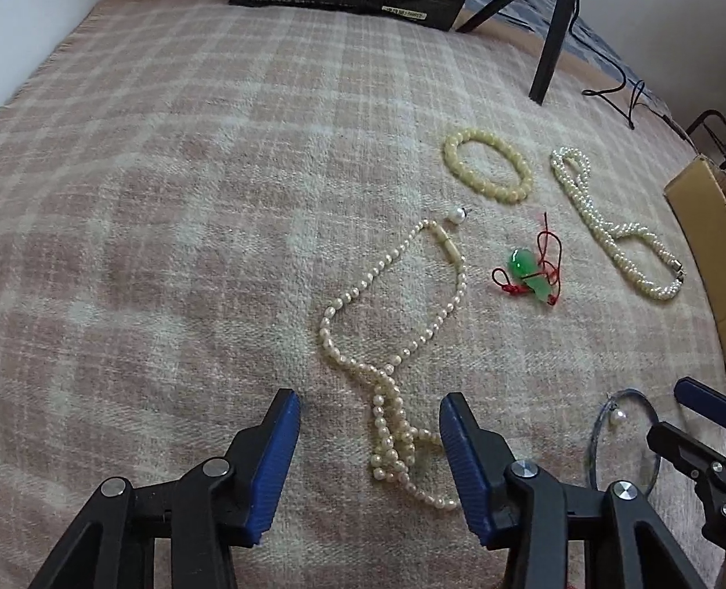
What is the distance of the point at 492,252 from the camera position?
168 mm

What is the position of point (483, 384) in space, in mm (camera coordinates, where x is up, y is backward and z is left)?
(-37, -137, -49)

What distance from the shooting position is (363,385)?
12.8 centimetres

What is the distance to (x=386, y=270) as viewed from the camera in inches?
5.89

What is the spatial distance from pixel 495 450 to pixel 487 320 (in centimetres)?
7.7

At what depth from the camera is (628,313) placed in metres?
0.173

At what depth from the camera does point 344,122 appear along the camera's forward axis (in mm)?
185

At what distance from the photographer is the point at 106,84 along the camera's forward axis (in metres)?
0.169

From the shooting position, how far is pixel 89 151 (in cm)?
14.3

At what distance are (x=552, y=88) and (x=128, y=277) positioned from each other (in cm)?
38.8

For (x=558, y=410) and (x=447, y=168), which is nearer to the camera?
(x=558, y=410)

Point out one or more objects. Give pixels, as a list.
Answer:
- thin pearl necklace [395,342]

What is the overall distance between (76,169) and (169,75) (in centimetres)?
9.3

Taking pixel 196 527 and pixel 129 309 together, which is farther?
pixel 129 309

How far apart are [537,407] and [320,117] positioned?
7.31 inches

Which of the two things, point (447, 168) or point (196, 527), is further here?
point (447, 168)

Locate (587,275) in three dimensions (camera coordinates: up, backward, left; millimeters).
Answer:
(12, -177, -129)

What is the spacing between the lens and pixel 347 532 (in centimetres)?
10.4
